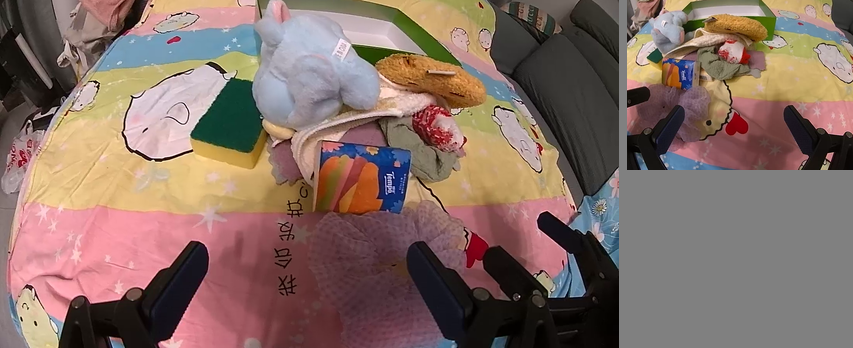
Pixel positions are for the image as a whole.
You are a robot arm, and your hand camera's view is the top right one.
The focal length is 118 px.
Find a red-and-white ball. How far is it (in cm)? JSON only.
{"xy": [733, 51], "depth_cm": 18.7}
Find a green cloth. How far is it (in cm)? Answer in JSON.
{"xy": [722, 65], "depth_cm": 20.2}
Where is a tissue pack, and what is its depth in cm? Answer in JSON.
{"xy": [680, 74], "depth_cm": 18.4}
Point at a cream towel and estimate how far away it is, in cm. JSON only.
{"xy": [704, 41], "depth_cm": 19.6}
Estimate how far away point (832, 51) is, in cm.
27.2
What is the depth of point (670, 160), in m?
0.115
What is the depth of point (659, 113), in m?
0.160
